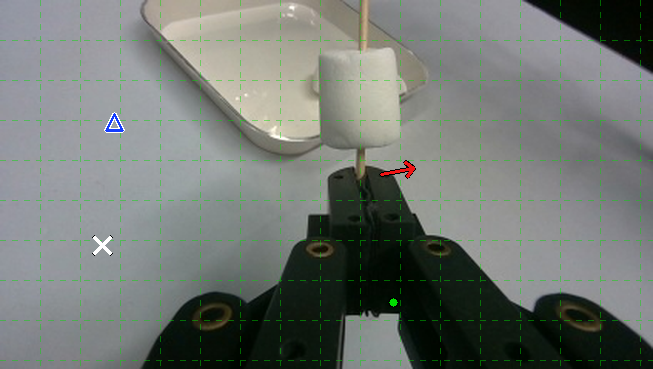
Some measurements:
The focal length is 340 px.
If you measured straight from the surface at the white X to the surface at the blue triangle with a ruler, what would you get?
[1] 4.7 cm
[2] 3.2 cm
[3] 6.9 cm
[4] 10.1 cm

3

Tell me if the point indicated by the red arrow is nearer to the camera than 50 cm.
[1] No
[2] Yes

2

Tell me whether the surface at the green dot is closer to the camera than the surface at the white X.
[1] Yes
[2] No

1

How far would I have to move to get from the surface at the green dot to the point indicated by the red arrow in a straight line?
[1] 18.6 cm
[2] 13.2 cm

2

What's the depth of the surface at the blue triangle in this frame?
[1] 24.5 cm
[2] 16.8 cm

2

